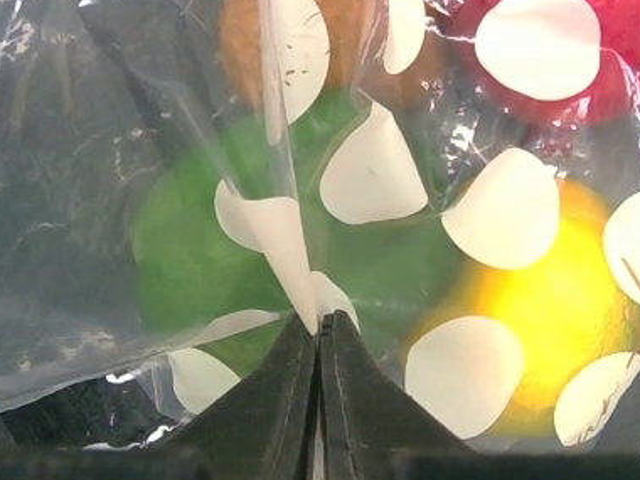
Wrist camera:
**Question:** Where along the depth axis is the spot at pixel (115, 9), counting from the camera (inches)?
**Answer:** 10.0

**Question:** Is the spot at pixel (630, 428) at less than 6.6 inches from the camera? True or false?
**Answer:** false

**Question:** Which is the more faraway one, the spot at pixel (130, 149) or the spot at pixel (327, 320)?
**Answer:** spot at pixel (130, 149)

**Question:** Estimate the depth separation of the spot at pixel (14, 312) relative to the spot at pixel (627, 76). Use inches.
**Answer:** 4.8

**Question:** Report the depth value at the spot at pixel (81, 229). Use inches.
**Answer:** 10.4

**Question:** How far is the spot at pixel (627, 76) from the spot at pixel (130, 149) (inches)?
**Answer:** 6.6

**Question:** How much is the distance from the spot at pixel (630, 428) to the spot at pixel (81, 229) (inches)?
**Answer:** 8.0

